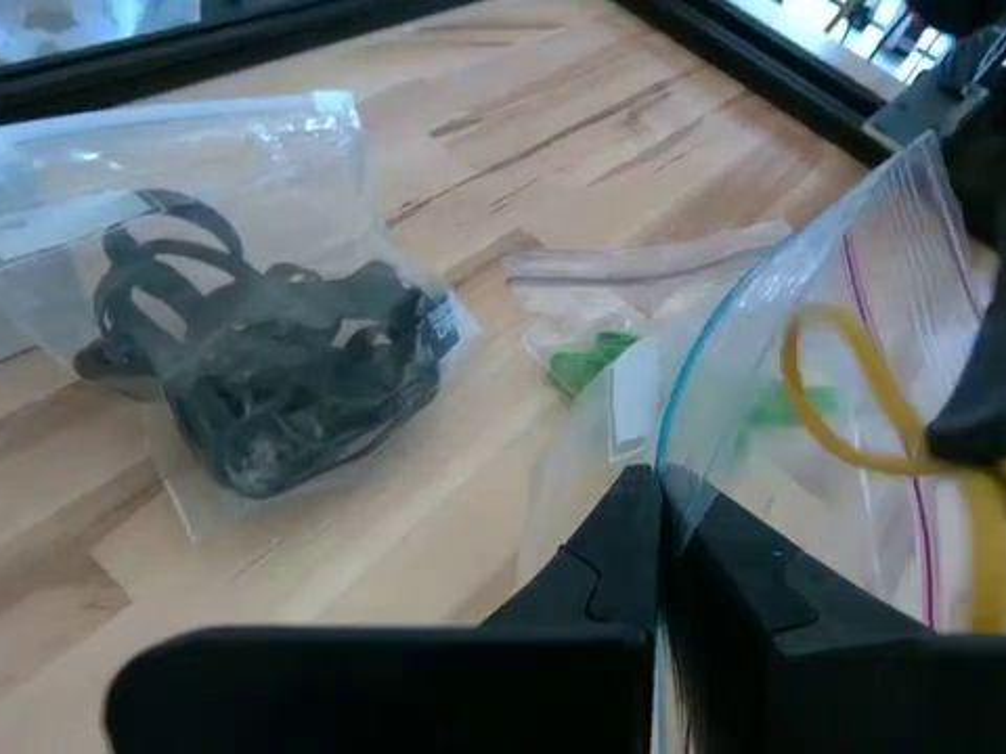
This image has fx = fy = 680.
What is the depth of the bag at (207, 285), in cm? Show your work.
True size ≈ 14.6 cm
Opposite edges: (113, 112), (312, 479)
Size in pixels = √((312 - 113)² + (479 - 112)²) = 417 px
Distance from the camera = focal length · true size / size in pixels = 680 · 14.6 / 417 = 23.8 cm
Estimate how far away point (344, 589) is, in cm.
23.7
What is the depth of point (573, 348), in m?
0.33
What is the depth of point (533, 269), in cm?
35.7
